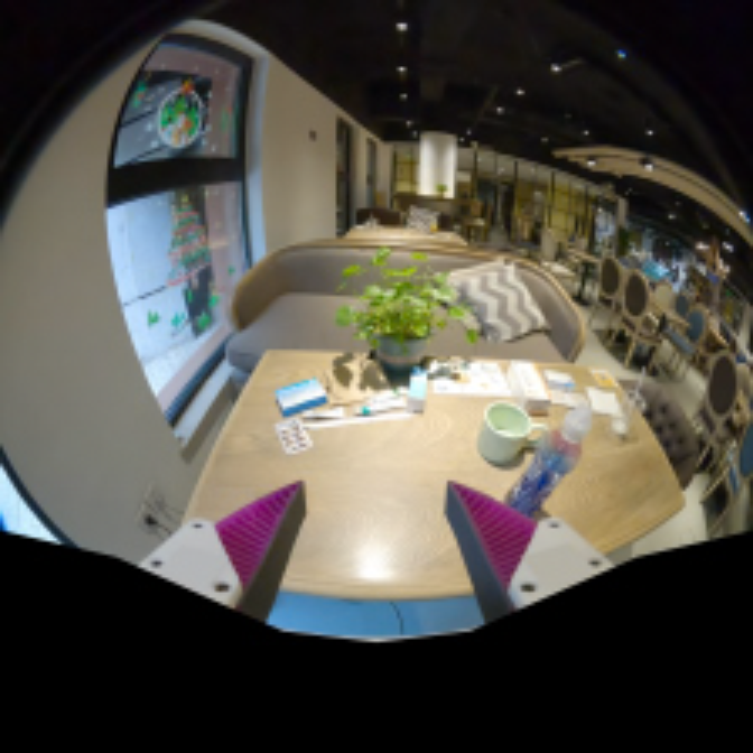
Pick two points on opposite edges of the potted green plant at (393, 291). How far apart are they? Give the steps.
Real size ≈ 27.6 cm
Edge pixels: (377, 250), (419, 357)
Size in the image = sqrt((419 - 377)^2 + (357 - 250)^2) = 115 px
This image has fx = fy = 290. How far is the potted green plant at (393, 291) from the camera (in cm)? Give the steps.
Distance = focal length * real size / size in the image = 290 * 27.6 / 115 = 69.6 cm
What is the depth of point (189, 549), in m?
0.070
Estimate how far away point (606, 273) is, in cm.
236.9
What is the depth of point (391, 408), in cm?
65.8
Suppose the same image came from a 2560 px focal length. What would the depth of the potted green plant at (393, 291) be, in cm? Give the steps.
Distance = focal length * real size / size in the image = 2560 * 27.6 / 115 = 614.4 cm
